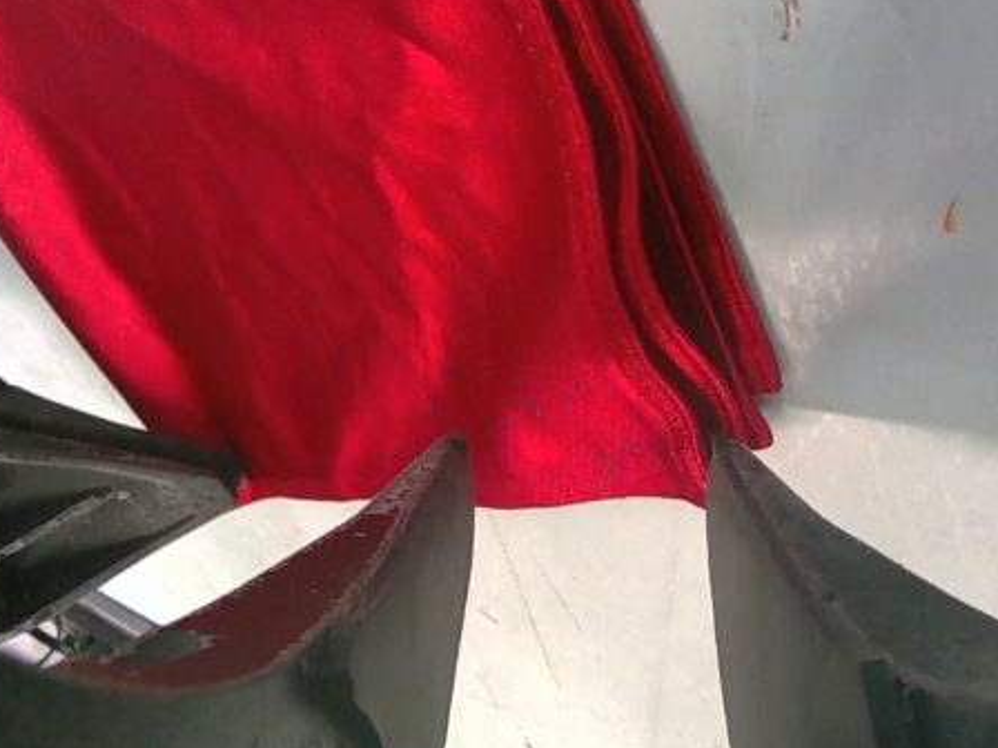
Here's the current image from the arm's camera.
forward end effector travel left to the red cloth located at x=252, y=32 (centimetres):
8.6
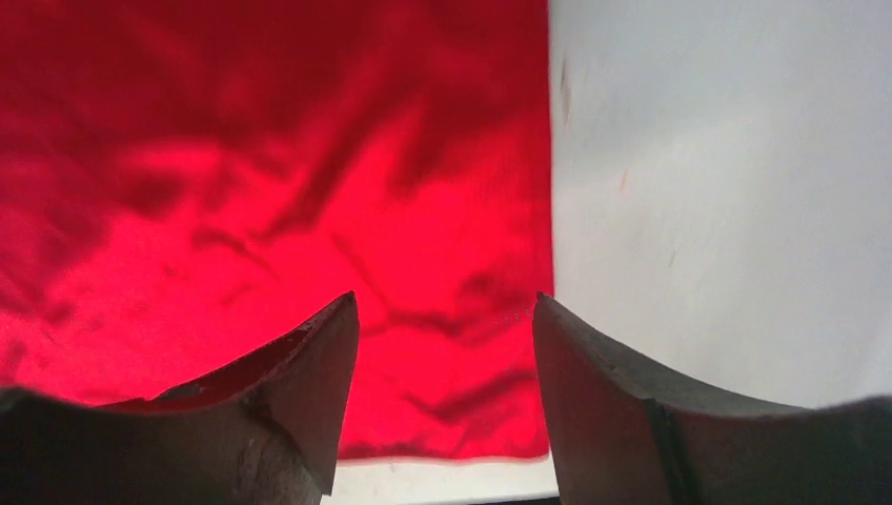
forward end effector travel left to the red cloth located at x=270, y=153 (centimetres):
5.0
